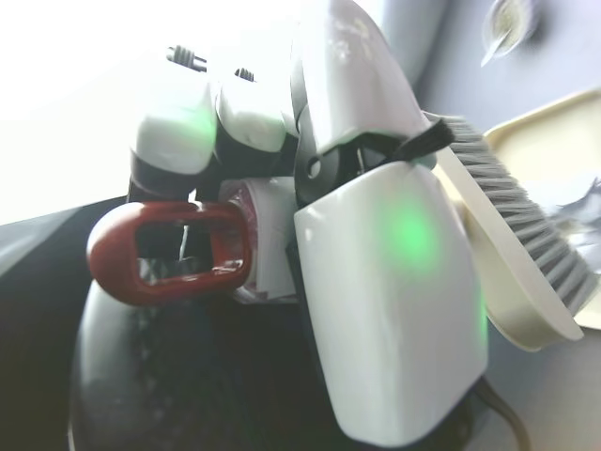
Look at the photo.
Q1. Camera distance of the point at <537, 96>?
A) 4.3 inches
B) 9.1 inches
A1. B

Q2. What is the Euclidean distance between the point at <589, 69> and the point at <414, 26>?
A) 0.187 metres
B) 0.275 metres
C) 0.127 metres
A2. A

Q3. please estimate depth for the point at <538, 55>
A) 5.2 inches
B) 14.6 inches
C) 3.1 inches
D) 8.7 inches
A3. D

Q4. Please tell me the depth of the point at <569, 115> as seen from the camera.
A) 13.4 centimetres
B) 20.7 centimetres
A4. B

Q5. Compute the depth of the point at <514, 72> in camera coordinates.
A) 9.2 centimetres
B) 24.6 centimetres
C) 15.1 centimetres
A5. B

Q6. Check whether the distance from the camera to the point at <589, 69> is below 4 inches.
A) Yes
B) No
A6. B

